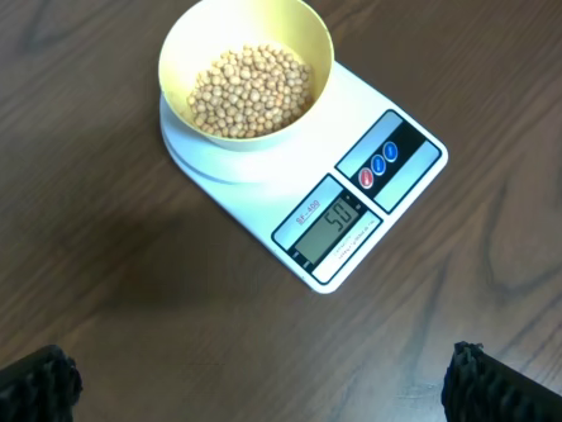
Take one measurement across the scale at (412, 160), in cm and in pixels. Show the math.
Actual span ~ 15.1 cm
Opposite edges: (232, 213), (354, 74)
Span in pixels = sqrt((354 - 232)**2 + (213 - 74)**2) = 185 px
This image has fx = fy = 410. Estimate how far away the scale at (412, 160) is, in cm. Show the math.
Distance from the camera = focal length * actual span / span in pixels = 410 * 15.1 / 185 = 33.5 cm
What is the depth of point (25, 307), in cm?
33.3
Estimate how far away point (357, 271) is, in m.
0.316
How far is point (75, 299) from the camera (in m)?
0.331
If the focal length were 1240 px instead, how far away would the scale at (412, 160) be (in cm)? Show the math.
Distance from the camera = focal length * actual span / span in pixels = 1240 * 15.1 / 185 = 101.2 cm
